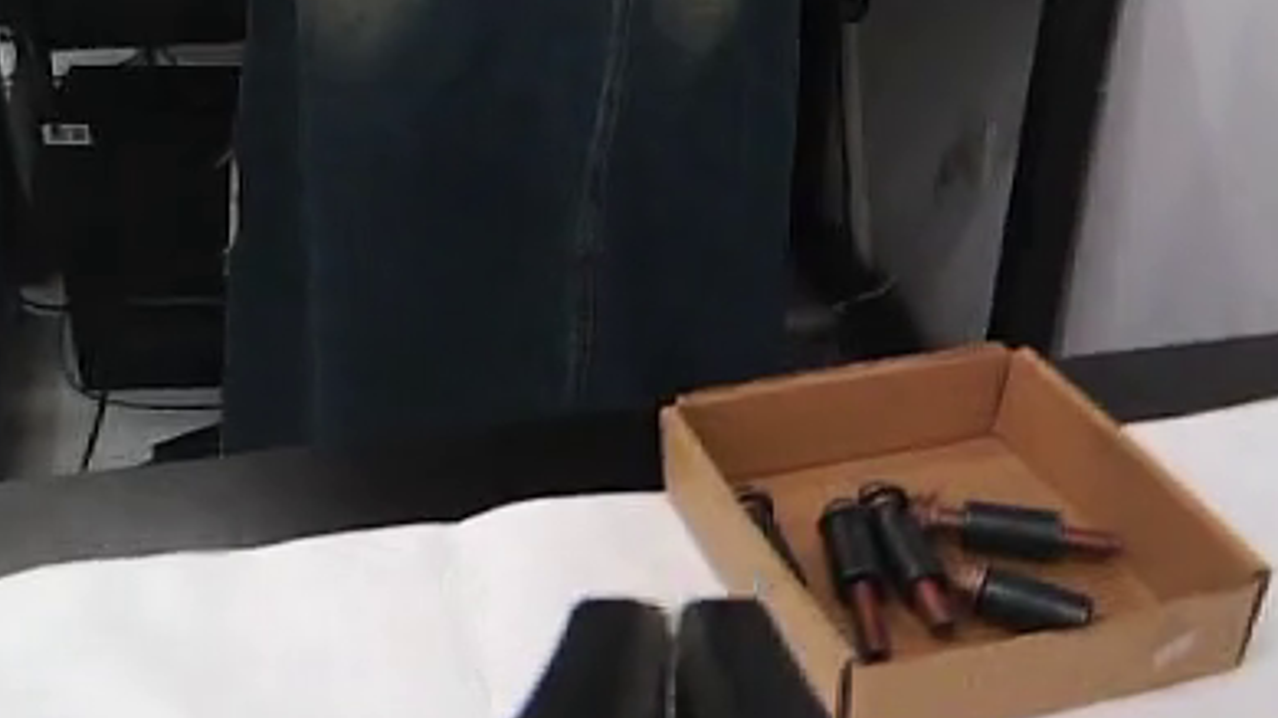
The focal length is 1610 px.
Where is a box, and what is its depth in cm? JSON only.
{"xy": [1184, 640], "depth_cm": 51.7}
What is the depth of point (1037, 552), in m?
0.580
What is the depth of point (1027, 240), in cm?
166.4
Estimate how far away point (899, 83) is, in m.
2.005
